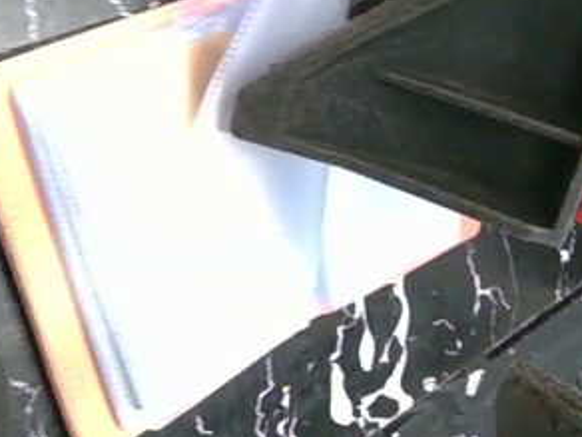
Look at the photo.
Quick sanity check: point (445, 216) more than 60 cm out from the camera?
No.

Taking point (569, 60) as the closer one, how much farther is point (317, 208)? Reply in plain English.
Point (317, 208) sits deeper in the scene than point (569, 60), by 7 cm.

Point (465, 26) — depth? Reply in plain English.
Point (465, 26) is at a depth of 18 cm.

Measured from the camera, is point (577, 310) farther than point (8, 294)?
Yes.

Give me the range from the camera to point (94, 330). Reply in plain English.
The camera sees point (94, 330) at a depth of 21 cm.

